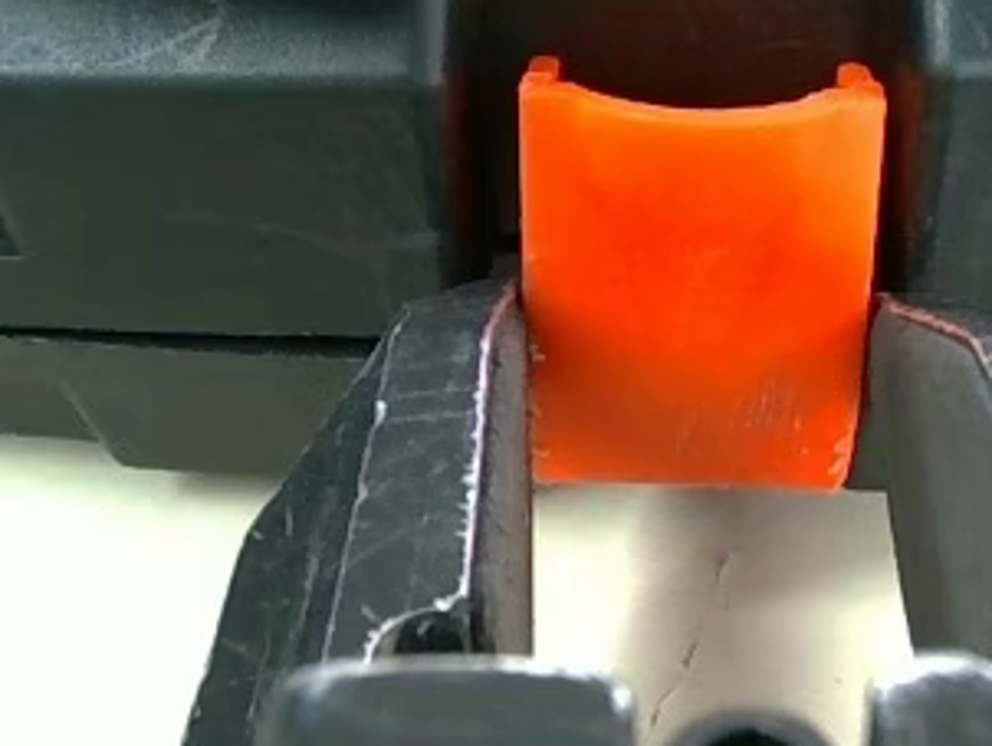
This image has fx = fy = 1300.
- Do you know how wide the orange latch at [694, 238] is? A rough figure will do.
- 3 centimeters
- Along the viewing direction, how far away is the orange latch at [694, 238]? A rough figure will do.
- 10 centimeters
